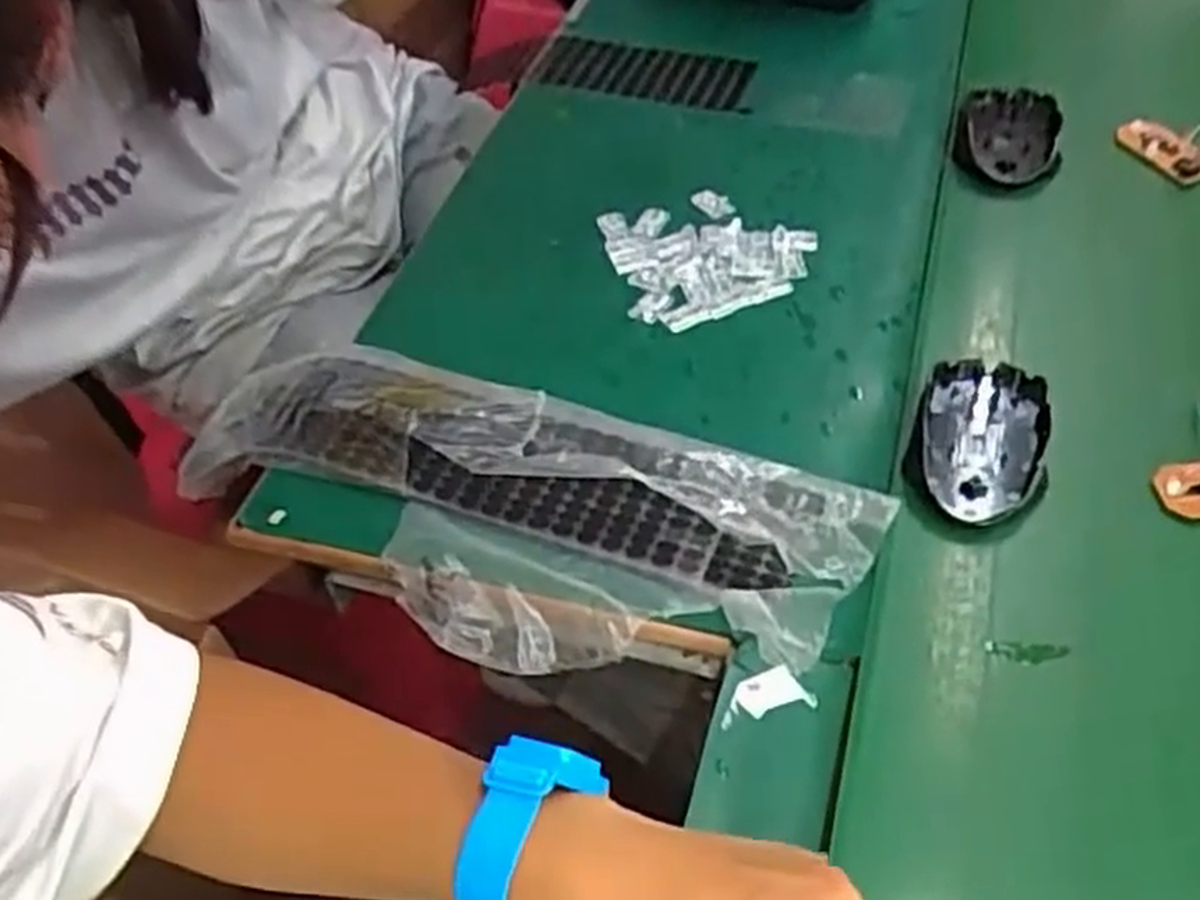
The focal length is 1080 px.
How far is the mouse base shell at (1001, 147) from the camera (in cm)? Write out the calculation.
Opposite edges: (952, 141), (1060, 141)
Real span: about 7.1 cm
Apparent span = 1060 - 952 = 108 px
Distance = focal length * real span / apparent span = 1080 * 7.1 / 108 = 71.0 cm
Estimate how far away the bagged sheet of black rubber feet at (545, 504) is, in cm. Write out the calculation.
Opposite edges: (193, 441), (831, 631)
Real span: about 32.0 cm
Apparent span = sqrt((831 - 193)^2 + (631 - 441)^2) = 666 px
Distance = focal length * real span / apparent span = 1080 * 32.0 / 666 = 51.9 cm
